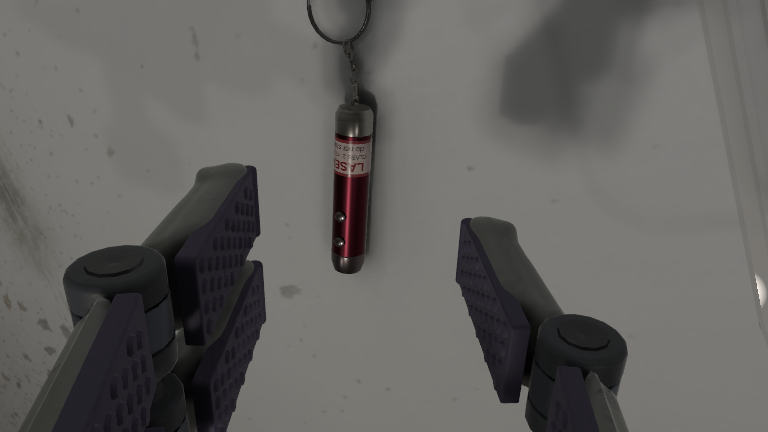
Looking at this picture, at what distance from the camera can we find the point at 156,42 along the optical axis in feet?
0.814

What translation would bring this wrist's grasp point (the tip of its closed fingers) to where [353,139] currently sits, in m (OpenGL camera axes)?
(-0.005, 0.043, -0.074)

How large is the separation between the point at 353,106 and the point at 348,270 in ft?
0.217

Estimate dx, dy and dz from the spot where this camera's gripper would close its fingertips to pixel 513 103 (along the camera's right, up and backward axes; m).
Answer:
(0.048, 0.053, -0.057)

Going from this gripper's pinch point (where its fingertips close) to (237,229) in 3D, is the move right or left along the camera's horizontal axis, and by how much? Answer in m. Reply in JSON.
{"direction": "left", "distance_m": 0.026}

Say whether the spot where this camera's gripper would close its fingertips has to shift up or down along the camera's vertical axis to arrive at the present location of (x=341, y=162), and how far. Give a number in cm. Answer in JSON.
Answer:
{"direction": "up", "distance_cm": 3.5}

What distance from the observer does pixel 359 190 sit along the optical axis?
21.5cm

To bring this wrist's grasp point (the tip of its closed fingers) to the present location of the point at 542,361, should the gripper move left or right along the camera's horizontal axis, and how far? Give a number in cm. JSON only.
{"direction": "right", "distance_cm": 3.3}

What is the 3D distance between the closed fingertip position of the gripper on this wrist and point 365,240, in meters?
0.098

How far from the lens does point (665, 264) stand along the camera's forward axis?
0.610ft

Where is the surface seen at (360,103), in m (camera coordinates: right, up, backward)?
(-0.009, 0.042, -0.214)

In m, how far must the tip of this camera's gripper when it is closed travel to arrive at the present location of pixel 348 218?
0.089

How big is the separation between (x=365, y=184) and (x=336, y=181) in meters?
0.011

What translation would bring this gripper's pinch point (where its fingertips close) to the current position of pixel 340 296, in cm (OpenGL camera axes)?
(-1.4, -2.1, -12.2)

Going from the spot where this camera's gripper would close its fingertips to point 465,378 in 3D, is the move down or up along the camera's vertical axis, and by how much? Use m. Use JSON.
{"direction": "down", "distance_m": 0.053}

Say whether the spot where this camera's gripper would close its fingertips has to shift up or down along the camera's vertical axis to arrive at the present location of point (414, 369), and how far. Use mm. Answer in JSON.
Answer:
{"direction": "down", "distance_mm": 52}

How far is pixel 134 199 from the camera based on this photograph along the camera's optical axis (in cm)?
29.2

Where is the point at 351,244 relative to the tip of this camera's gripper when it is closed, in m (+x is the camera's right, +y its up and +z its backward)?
(-0.007, 0.004, -0.093)

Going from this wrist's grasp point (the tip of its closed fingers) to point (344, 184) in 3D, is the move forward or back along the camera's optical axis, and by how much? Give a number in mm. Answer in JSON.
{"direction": "forward", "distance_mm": 82}
